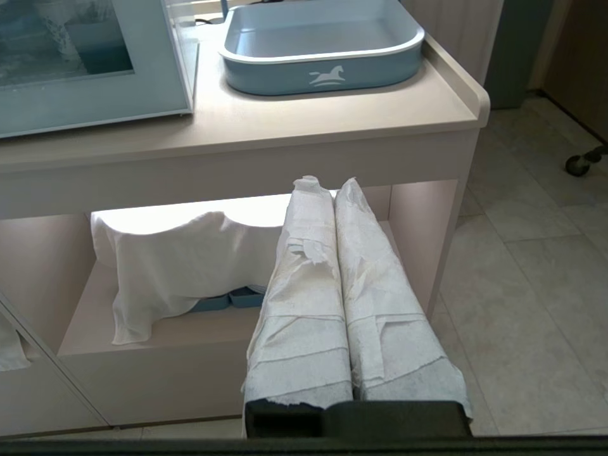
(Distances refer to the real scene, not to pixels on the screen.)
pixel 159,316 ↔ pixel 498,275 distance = 1.172m
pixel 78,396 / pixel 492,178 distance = 1.763m
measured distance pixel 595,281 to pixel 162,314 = 1.454m
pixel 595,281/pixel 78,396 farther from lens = Pixel 595,281
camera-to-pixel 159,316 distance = 0.935m
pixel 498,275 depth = 1.493m
